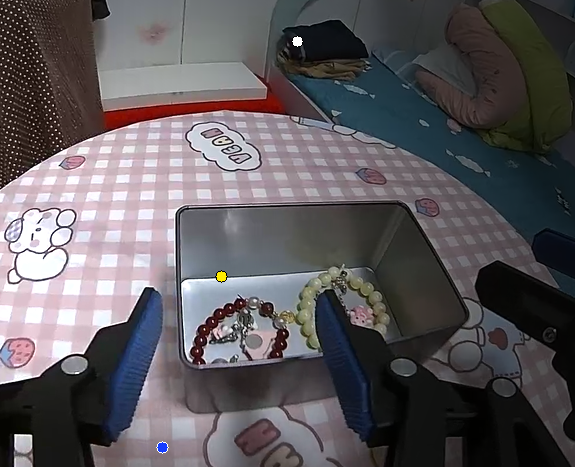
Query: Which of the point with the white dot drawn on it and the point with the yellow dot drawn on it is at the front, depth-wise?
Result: The point with the yellow dot drawn on it
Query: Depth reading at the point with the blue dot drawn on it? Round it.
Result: 6 inches
